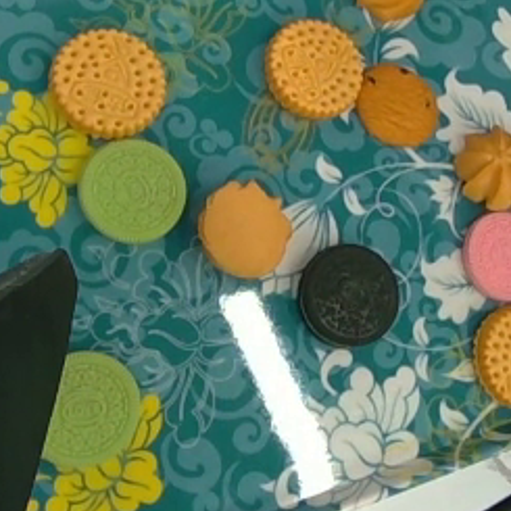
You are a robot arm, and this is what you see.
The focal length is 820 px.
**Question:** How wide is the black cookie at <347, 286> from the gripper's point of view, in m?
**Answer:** roughly 0.045 meters

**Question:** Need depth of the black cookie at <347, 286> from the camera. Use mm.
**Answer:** roughly 359 millimeters

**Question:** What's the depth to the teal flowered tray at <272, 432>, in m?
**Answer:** roughly 0.347 meters

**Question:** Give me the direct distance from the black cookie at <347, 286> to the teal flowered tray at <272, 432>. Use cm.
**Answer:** roughly 7.0 centimeters

